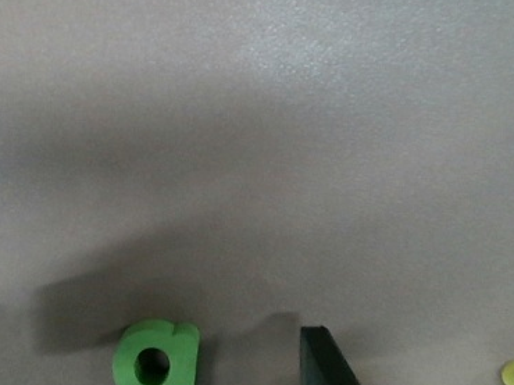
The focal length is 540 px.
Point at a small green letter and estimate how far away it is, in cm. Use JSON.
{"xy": [154, 360], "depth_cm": 16.4}
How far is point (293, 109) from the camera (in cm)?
15.3
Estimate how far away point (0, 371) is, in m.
0.164
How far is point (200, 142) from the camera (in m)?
0.155
